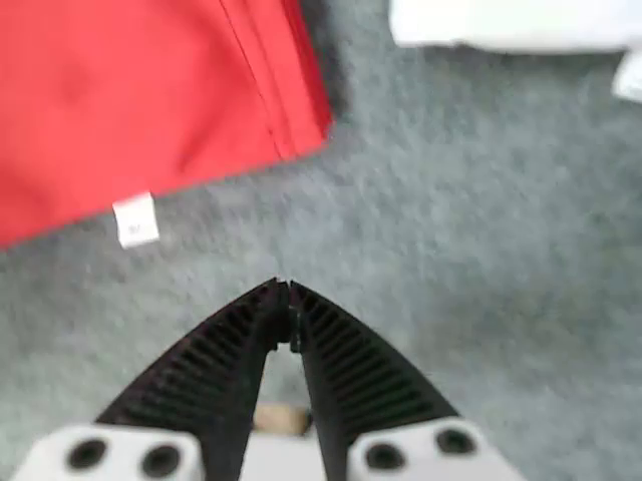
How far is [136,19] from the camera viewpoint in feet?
0.516

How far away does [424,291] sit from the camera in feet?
0.647

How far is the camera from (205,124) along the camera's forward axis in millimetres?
172

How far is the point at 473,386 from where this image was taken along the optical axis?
219 millimetres

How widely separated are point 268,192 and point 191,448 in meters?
0.120

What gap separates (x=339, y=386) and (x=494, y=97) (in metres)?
0.119

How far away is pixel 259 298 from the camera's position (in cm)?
12.5

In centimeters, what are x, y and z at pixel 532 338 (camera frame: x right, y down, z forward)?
(9.6, 4.6, 20.4)

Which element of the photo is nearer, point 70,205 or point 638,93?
point 638,93

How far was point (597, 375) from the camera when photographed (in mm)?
210

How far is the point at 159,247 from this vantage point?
19.8cm

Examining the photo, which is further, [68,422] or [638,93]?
[68,422]

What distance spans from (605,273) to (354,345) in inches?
5.39

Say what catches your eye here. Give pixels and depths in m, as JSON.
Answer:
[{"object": "folded red shirt", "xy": [131, 90], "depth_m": 0.168}, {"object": "white shirt", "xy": [512, 23], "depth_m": 0.125}, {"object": "grey counter", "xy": [482, 230], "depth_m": 0.183}, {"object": "small white tag", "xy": [135, 218], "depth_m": 0.192}]

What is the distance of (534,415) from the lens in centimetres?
22.4

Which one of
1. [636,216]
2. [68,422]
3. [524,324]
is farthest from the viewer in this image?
[68,422]

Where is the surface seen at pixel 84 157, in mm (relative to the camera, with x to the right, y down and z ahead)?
(-92, -30, 182)

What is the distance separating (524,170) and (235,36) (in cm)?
11.5
